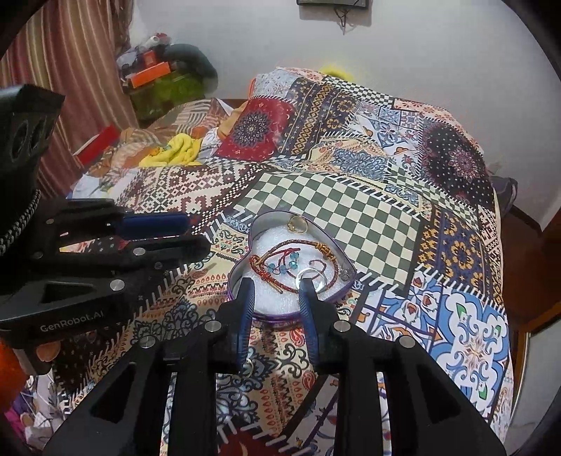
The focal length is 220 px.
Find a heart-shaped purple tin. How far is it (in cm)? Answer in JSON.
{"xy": [350, 277], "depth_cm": 16.0}
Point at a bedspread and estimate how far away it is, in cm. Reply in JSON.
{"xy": [351, 210], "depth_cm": 23.3}
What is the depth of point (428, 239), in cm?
20.8
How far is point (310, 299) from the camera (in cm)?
9.7
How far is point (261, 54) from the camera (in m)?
1.073
